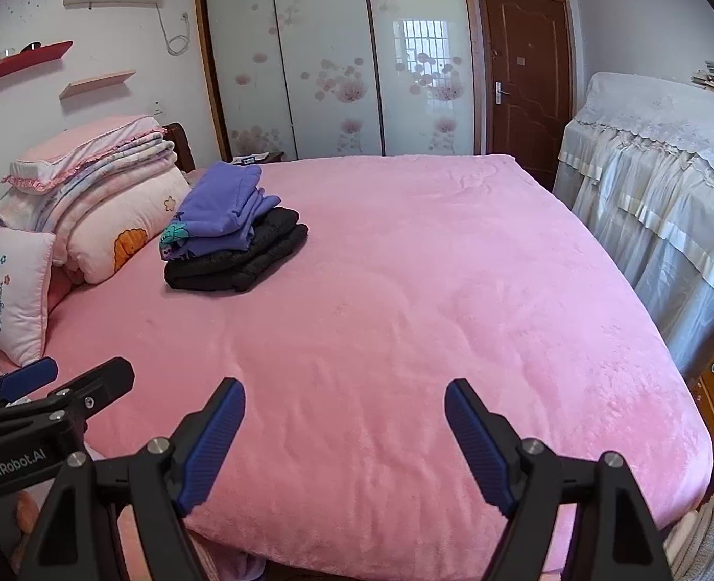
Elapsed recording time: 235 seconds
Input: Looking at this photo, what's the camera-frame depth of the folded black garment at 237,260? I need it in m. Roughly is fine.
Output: I'd estimate 0.61 meters.
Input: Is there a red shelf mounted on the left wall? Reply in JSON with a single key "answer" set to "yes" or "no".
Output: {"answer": "yes"}
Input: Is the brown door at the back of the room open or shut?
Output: Shut
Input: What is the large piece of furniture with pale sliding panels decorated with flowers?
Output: A wardrobe
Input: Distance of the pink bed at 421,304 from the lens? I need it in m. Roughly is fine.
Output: About 0.55 meters.
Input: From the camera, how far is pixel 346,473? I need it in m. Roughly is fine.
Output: Somewhere near 0.31 meters.
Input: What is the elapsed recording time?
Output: 235 seconds
